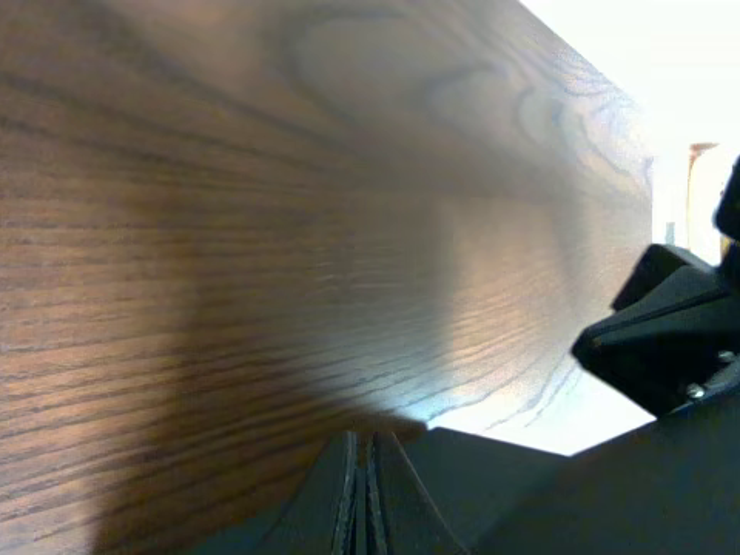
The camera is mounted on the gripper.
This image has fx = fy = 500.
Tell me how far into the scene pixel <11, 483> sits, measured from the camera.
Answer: It's 139 mm away.
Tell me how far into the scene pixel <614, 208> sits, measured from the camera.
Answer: It's 635 mm away.
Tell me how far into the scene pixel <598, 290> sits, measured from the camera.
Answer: It's 592 mm away.
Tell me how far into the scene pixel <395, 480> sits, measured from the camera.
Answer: It's 72 mm away.
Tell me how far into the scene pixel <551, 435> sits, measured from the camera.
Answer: It's 476 mm away.
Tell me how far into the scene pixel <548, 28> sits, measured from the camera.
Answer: It's 453 mm away.
